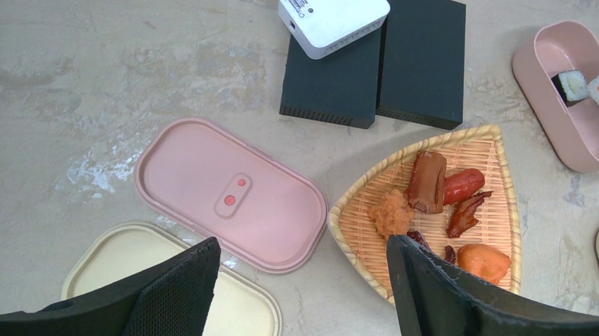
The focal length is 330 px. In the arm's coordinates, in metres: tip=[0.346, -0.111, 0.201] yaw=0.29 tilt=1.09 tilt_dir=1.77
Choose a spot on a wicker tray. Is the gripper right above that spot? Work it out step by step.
Wicker tray: pixel (470, 147)
Spot straight below the gripper: (285, 254)
Offset right in the picture ≈ 0.197 m
Offset up in the picture ≈ 0.117 m
Picture right, in the arm's axes = (cos(yaw), sin(yaw)) = (cos(0.29), sin(0.29)) = (0.958, 0.286)
Picture up, in the arm's axes = (-sin(yaw), cos(yaw)) = (-0.286, 0.958)
Move = offset right × picture right + offset up × picture up = 0.197 × (0.958, 0.286) + 0.117 × (-0.286, 0.958) = (0.155, 0.168) m
Target = tip + move = (0.346, -0.111) + (0.155, 0.168) = (0.501, 0.057) m
Length of the move = √(0.155² + 0.168²) = 0.229 m
Lined up (within 0.02 m)? 0.229 ≥ 0.02, so no
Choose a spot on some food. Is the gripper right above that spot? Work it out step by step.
Food: pixel (425, 189)
Spot straight below the gripper: (285, 254)
Offset right in the picture ≈ 0.127 m
Offset up in the picture ≈ 0.060 m
Picture right, in the arm's axes = (cos(yaw), sin(yaw)) = (cos(0.29), sin(0.29)) = (0.958, 0.286)
Picture up, in the arm's axes = (-sin(yaw), cos(yaw)) = (-0.286, 0.958)
Move = offset right × picture right + offset up × picture up = 0.127 × (0.958, 0.286) + 0.060 × (-0.286, 0.958) = (0.105, 0.094) m
Target = tip + move = (0.346, -0.111) + (0.105, 0.094) = (0.451, -0.017) m
Length of the move = √(0.105² + 0.094²) = 0.141 m
Lined up (within 0.02 m)? 0.141 ≥ 0.02, so no
